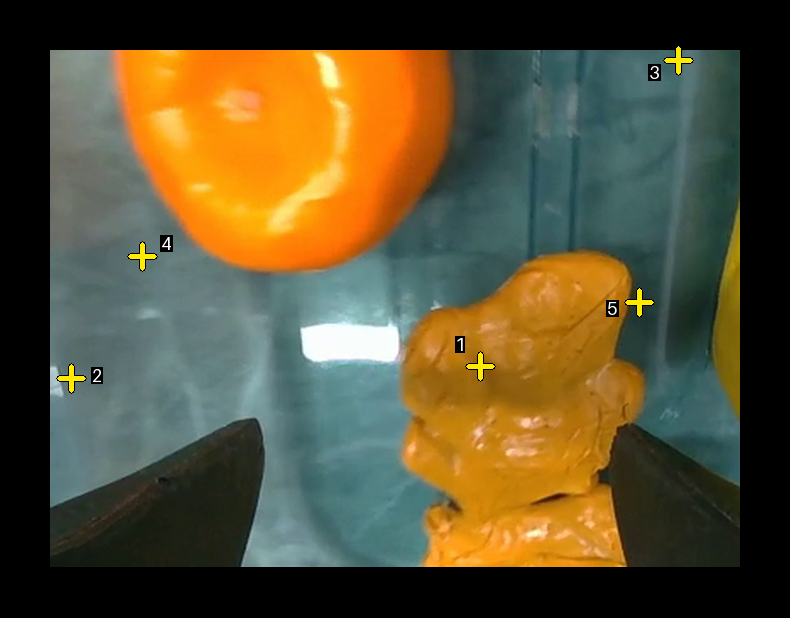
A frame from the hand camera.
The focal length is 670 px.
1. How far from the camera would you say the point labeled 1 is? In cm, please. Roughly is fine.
The point labeled 1 sits about 18 cm away.
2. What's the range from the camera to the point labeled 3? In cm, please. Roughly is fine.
Roughly 18 cm from the viewpoint.
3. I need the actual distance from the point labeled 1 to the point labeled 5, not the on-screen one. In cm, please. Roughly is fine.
It comes to 6 cm.
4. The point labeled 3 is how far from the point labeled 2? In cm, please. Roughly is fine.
About 23 cm.
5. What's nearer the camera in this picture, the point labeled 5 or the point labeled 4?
The point labeled 5 is nearer the lens.
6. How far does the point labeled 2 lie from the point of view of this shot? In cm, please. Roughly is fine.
Roughly 26 cm.
